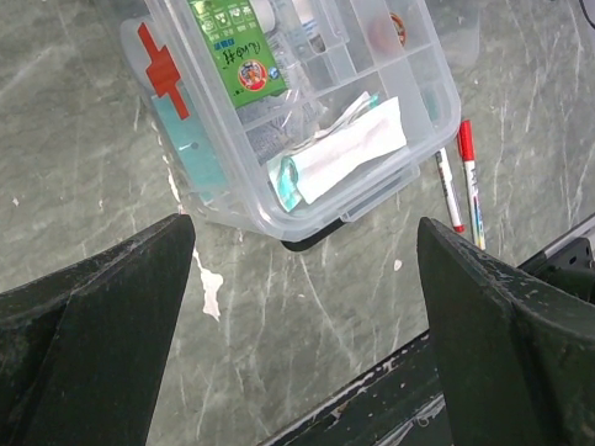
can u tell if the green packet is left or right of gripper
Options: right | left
left
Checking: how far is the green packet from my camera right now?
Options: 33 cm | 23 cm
23 cm
